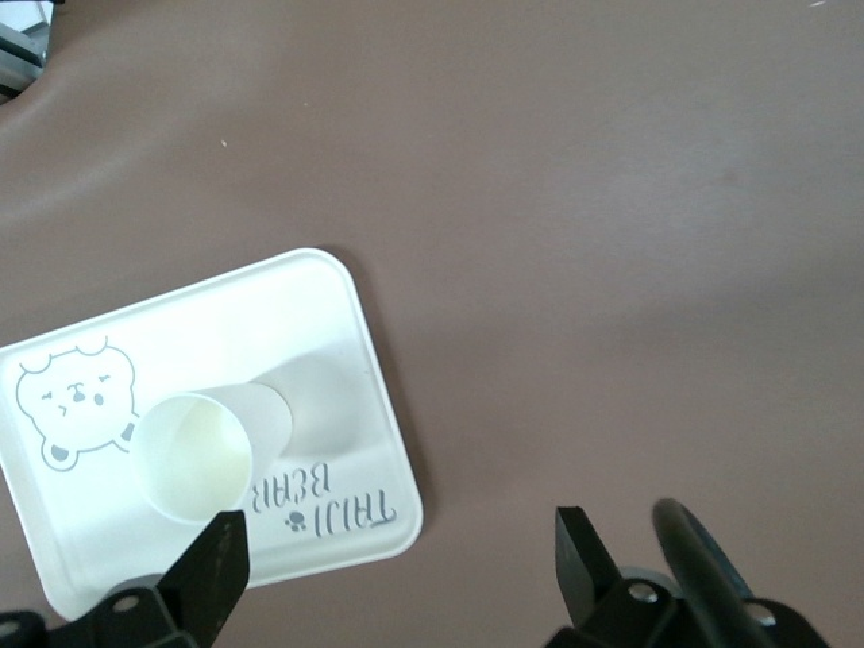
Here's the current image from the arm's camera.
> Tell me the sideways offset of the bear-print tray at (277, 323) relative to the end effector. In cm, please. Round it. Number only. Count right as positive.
-10
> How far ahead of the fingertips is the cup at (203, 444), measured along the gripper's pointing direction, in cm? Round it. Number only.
18
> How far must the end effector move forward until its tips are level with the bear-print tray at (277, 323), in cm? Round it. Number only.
21
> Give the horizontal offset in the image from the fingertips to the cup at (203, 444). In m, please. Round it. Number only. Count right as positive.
-0.14
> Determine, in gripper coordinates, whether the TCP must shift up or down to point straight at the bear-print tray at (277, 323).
up
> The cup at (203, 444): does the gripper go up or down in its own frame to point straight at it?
down
